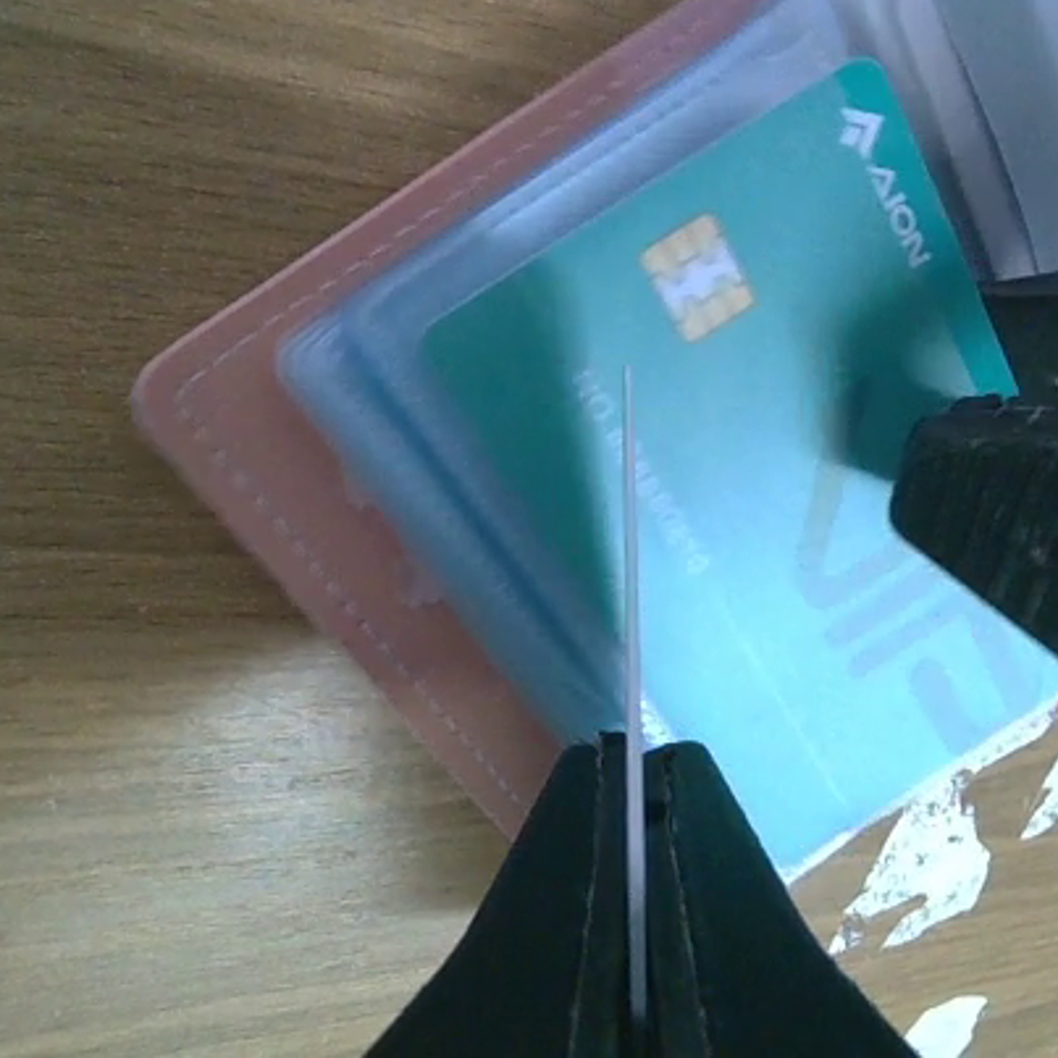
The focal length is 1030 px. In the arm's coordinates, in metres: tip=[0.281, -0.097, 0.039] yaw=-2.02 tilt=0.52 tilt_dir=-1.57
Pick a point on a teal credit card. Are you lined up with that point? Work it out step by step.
Teal credit card: pixel (783, 295)
Spot straight below the gripper: (542, 700)
Offset right in the picture ~ 0.025 m
Offset up in the picture ~ 0.045 m
Picture right, in the arm's axes = (cos(yaw), sin(yaw)) = (cos(-2.02), sin(-2.02)) = (-0.434, -0.901)
Picture up, in the arm's axes = (-sin(yaw), cos(yaw)) = (0.901, -0.434)
Move = offset right * picture right + offset up * picture up = 0.025 * (-0.434, -0.901) + 0.045 * (0.901, -0.434) = (0.030, -0.042) m
Target = tip + move = (0.281, -0.097) + (0.030, -0.042) = (0.311, -0.139) m
Length of the move = sqrt(0.030**2 + (-0.042)**2) = 0.052 m
Lined up (within 0.02 m)? 0.052 >= 0.02, so no
